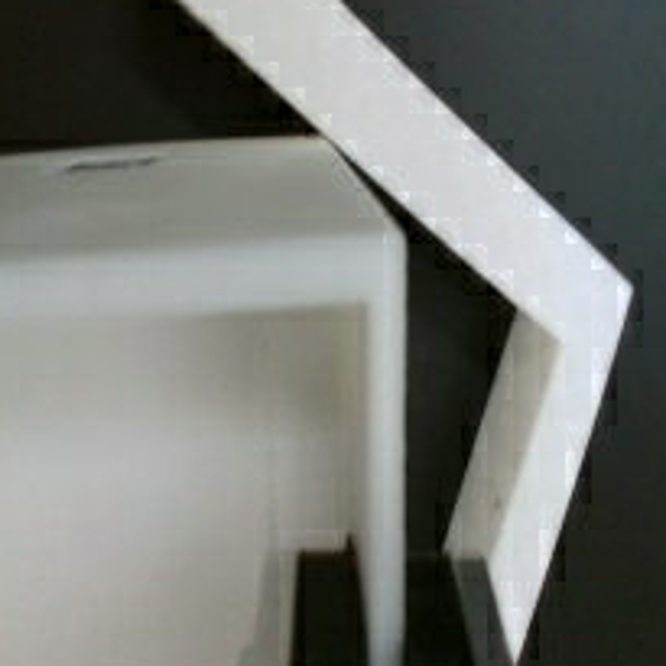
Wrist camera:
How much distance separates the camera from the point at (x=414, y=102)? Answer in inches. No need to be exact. 6 inches
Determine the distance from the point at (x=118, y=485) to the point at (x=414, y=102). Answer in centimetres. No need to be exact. 10 centimetres
